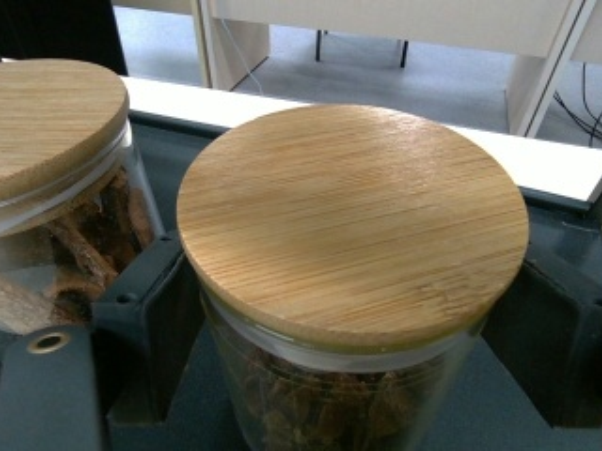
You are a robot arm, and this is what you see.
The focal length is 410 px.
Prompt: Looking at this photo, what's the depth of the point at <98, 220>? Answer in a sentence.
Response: Measured from the camera, the point at <98, 220> is 4.1 in away.

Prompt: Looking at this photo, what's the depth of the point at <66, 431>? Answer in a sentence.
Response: Measured from the camera, the point at <66, 431> is 1.8 in away.

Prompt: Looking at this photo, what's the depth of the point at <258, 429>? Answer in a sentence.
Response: Measured from the camera, the point at <258, 429> is 3.4 in away.

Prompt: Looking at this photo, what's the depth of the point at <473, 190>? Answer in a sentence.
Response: Measured from the camera, the point at <473, 190> is 2.7 in away.

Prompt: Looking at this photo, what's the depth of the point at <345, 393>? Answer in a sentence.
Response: Measured from the camera, the point at <345, 393> is 2.5 in away.

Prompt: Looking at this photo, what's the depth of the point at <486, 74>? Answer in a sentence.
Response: Measured from the camera, the point at <486, 74> is 77.1 in away.

